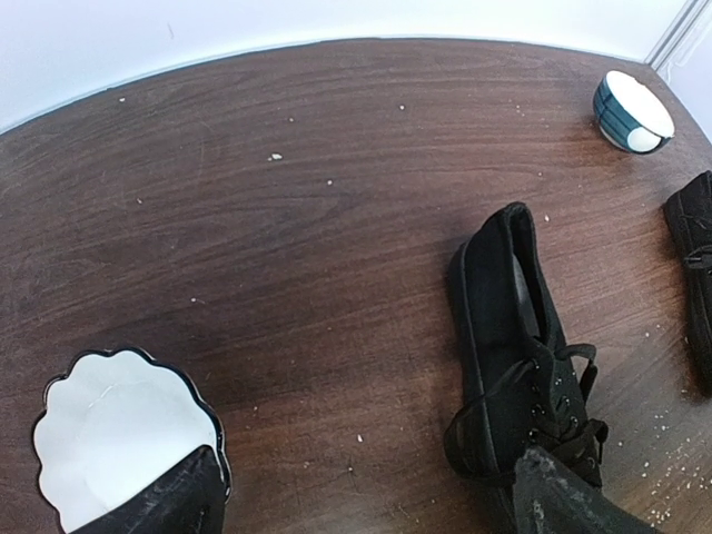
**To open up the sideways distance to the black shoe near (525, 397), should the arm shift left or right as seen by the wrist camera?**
Left

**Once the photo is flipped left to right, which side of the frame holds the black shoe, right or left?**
Left

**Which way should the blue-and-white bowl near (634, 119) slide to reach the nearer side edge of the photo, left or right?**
Right

